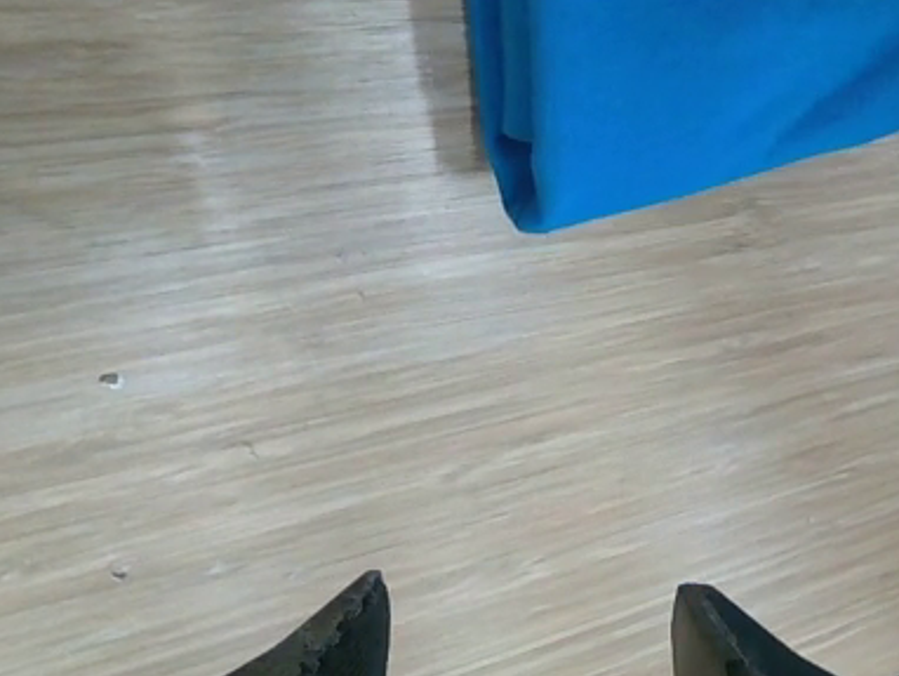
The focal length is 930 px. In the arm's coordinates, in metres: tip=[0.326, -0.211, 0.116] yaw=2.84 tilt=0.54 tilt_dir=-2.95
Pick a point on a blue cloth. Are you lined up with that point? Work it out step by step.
Blue cloth: at (667, 50)
Where the gripper would land: (337, 330)
Gap right in the image ≈ 0.065 m
Gap up in the image ≈ 0.063 m
Image right, in the arm's axes = (cos(yaw), sin(yaw)) = (cos(2.84), sin(2.84)) = (-0.955, 0.297)
Image up, in the arm's axes = (-sin(yaw), cos(yaw)) = (-0.297, -0.955)
Move = gap right × image right + gap up × image up = 0.065 × (-0.955, 0.297) + 0.063 × (-0.297, -0.955) = (-0.081, -0.041) m
Goal = tip + move = (0.326, -0.211) + (-0.081, -0.041) = (0.245, -0.252) m
Length of the move = √((-0.081)² + (-0.041)²) = 0.091 m
Lined up (within 0.02 m)? 0.091 ≥ 0.02, so no
